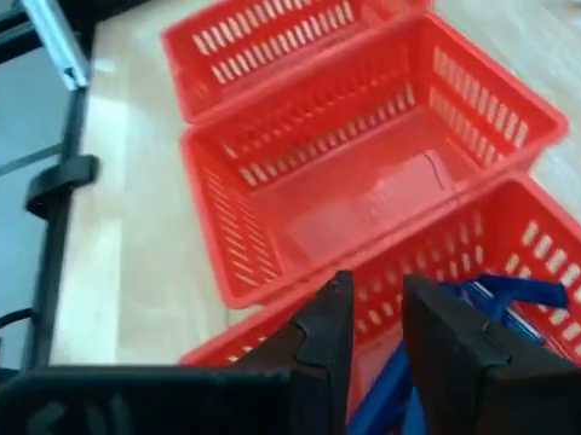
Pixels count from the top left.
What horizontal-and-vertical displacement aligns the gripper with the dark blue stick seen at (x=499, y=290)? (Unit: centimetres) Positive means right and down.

[+6, +3]

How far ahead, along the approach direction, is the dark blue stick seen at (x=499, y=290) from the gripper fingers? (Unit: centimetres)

5

